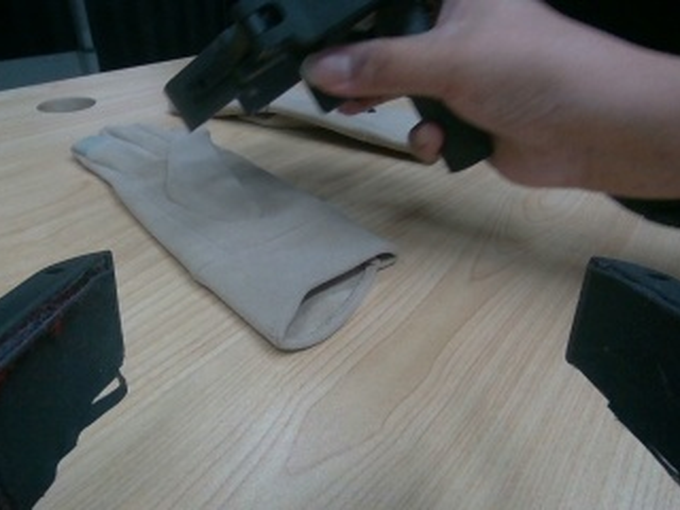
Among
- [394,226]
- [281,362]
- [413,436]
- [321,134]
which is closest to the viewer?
[413,436]

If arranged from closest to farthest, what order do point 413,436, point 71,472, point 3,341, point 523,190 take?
point 3,341 → point 71,472 → point 413,436 → point 523,190

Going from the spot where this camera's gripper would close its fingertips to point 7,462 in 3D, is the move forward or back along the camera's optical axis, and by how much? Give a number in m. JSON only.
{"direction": "back", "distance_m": 0.058}

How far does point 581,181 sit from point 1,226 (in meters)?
0.29

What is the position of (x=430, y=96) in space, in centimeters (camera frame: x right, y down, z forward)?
(3.9, -6.9, 20.5)

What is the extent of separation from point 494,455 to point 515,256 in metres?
0.12

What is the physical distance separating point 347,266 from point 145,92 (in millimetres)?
346

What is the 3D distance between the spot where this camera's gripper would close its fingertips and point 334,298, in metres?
0.09

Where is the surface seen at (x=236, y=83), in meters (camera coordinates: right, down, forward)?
(-0.047, -0.077, 0.204)

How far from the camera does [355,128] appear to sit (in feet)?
1.15

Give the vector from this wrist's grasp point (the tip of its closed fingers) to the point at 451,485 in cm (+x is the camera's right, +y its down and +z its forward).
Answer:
(3.3, 6.0, 2.4)

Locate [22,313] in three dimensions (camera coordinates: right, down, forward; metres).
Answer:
(-0.046, 0.008, 0.063)

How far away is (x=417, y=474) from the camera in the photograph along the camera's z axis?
140 millimetres

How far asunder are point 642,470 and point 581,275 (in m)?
0.11

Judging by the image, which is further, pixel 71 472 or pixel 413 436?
pixel 413 436

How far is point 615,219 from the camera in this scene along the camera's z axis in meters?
0.28

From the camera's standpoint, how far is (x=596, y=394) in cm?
17.3

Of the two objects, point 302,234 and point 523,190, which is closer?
point 302,234

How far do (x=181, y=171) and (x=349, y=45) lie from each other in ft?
0.44

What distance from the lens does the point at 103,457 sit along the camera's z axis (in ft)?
0.44

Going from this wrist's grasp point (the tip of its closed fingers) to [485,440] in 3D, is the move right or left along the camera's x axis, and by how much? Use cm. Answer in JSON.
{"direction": "right", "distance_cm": 4.7}

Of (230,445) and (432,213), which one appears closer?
(230,445)

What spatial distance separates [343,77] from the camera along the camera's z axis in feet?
0.66

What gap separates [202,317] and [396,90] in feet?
0.41

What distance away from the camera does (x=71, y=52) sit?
0.91 meters

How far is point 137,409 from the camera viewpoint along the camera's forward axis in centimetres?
14.8

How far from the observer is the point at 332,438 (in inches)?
5.80
